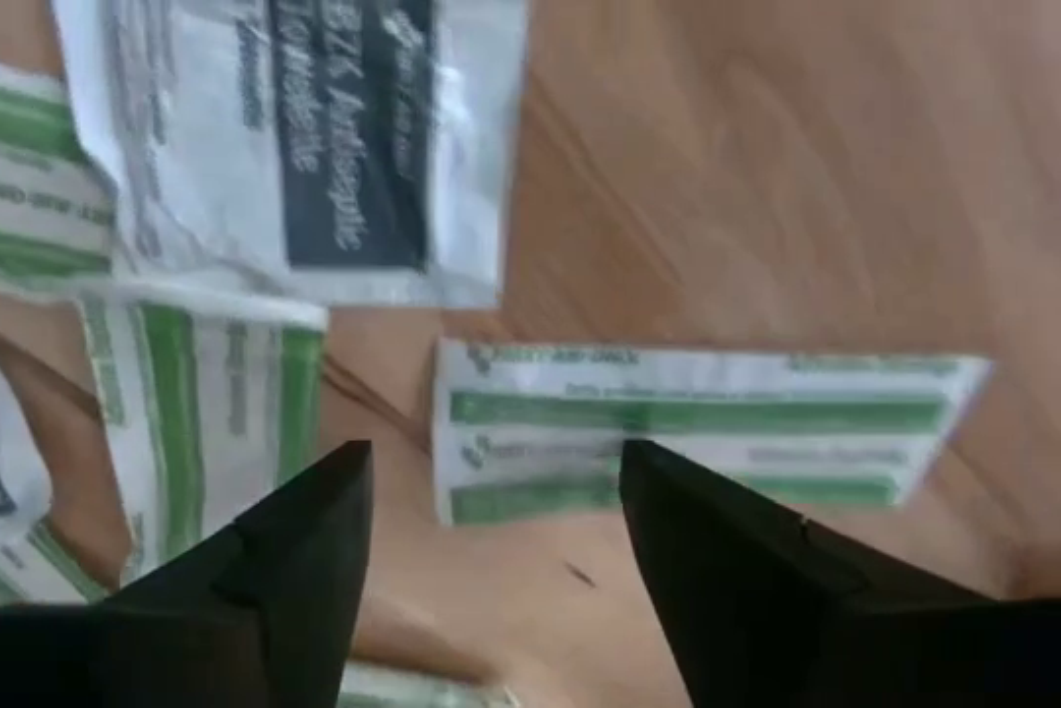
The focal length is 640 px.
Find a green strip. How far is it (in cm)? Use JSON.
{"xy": [700, 421], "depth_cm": 11.4}
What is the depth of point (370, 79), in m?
0.08
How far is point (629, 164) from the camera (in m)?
0.09
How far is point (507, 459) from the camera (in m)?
0.12
